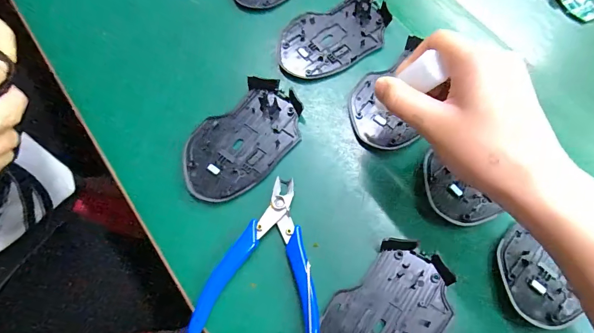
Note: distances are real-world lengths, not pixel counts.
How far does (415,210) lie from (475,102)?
0.112 m

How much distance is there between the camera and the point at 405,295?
0.242 meters

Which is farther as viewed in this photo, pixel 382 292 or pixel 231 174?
pixel 231 174

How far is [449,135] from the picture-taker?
191 millimetres

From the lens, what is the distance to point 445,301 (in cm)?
23.7

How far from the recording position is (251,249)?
266 millimetres

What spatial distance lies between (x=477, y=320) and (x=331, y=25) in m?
0.287

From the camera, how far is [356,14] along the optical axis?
0.340 metres

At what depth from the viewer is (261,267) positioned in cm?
26.4

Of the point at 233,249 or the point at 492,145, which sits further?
the point at 233,249

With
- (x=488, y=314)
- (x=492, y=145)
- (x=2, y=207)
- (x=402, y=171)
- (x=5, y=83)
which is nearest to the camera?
(x=492, y=145)

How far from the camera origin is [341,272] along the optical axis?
0.844 ft

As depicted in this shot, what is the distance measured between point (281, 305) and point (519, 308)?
0.173m

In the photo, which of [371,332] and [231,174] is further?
[231,174]

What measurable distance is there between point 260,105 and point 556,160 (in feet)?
0.740

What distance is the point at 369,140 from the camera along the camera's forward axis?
29.2 cm

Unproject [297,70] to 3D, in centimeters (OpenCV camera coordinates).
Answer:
(0.1, -8.8, 32.1)

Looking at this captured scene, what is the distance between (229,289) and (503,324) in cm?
20.1

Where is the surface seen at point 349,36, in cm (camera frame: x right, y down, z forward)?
(5.2, -12.6, 33.2)

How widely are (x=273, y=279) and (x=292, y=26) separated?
237 mm

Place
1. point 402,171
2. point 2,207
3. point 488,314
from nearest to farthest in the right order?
point 488,314, point 402,171, point 2,207

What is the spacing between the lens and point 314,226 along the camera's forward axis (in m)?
0.273

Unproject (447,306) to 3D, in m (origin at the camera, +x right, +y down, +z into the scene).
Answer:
(0.109, 0.101, 0.236)
